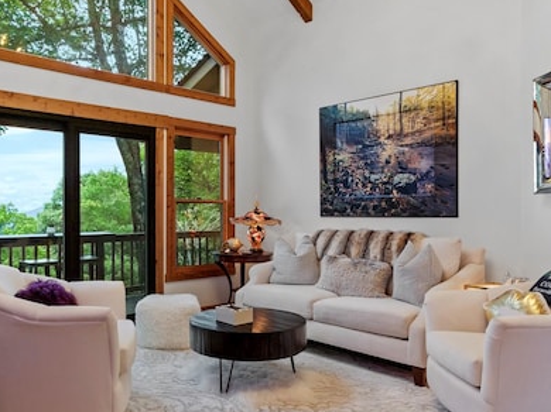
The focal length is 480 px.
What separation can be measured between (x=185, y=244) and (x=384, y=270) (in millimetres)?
2448

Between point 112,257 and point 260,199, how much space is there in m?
2.11

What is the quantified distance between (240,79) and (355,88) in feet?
5.24

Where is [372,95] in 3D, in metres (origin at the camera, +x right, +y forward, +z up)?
(0.97, 5.07, 1.13)

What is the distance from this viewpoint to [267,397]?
301cm

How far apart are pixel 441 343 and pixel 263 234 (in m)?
3.01

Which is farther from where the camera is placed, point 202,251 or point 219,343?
point 202,251

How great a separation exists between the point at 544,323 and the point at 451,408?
2.34ft

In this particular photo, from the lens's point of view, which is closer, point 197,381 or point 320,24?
point 197,381

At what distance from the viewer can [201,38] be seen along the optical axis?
18.8ft

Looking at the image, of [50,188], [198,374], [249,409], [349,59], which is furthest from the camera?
[349,59]

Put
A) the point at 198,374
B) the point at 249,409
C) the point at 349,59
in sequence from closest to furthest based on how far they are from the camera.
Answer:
the point at 249,409
the point at 198,374
the point at 349,59

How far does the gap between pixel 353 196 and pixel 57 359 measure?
11.7 ft

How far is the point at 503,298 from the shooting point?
2.89 metres

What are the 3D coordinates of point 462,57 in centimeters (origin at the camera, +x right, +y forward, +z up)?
(163, 446, 131)

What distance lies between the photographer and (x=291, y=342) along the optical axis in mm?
3063

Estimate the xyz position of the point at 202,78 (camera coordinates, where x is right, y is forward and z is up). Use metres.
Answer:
(-0.89, 5.77, 1.55)

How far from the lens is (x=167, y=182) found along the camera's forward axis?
5.27 m

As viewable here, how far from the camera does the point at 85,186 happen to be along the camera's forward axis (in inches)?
181

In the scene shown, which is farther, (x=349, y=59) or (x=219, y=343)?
(x=349, y=59)

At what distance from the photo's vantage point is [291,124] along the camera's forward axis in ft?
19.2

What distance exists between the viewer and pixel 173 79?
535 centimetres

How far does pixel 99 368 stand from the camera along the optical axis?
2.30m
